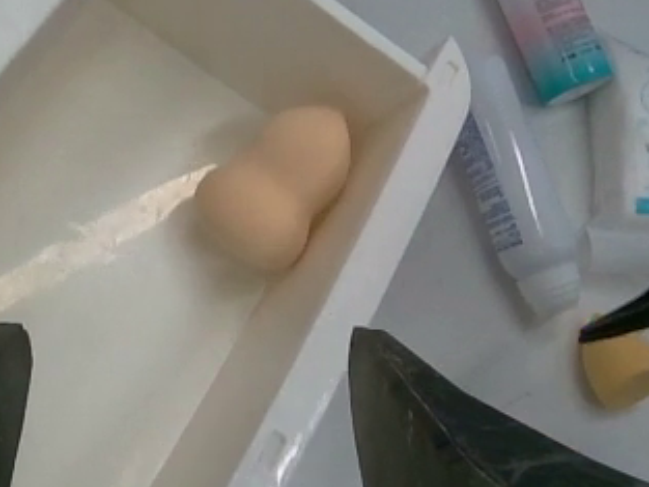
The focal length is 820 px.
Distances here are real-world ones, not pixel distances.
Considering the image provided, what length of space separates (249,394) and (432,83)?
10.6 cm

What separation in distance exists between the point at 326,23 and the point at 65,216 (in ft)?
0.33

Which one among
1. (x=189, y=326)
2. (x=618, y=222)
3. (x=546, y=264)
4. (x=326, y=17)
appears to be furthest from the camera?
(x=618, y=222)

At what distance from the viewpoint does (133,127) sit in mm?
271

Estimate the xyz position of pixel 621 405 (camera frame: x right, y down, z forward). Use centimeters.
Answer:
(17.3, 9.5, 50.3)

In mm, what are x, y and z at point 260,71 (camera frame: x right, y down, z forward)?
(-22, -57, 270)

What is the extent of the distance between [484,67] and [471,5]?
8.2 cm

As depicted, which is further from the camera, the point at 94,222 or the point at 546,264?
the point at 546,264

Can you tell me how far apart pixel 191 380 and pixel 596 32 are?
15.31 inches

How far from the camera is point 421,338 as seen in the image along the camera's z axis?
47.9 cm

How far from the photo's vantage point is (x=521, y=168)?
1.595ft

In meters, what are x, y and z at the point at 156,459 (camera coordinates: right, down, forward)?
(-0.053, 0.068, 0.251)

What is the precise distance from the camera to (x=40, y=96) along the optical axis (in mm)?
261

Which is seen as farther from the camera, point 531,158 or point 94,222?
point 531,158

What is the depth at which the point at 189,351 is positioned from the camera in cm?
26.3

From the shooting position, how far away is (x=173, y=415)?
256 millimetres

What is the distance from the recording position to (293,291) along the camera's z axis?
0.809 ft

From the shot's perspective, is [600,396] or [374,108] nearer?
[374,108]

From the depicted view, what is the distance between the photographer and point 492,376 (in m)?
0.49

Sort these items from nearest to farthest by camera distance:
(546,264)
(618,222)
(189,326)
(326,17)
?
1. (326,17)
2. (189,326)
3. (546,264)
4. (618,222)

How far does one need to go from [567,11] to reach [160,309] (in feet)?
1.22

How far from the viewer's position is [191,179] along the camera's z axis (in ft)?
0.90

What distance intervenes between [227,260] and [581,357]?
31.2 centimetres
